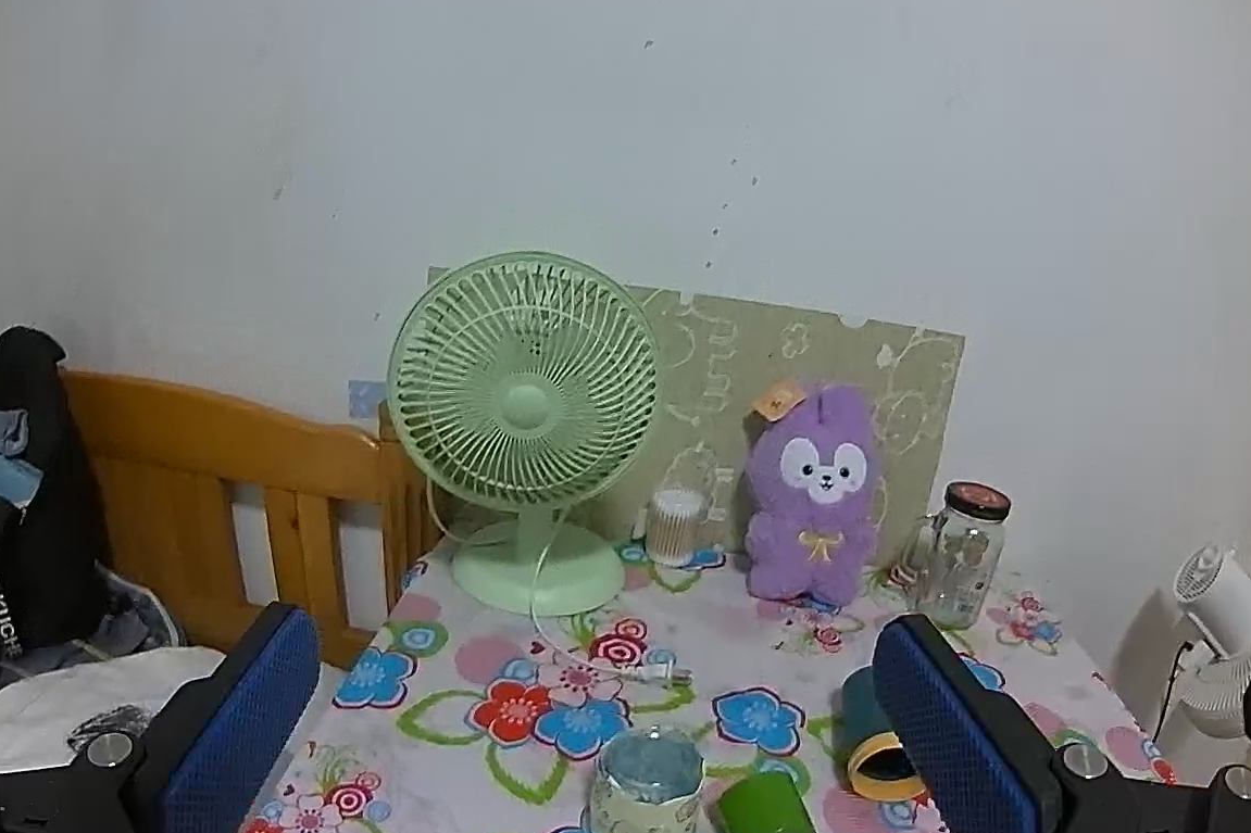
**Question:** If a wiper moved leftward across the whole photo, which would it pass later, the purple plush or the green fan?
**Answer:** the green fan

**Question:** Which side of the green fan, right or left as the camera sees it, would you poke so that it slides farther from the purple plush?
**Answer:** right

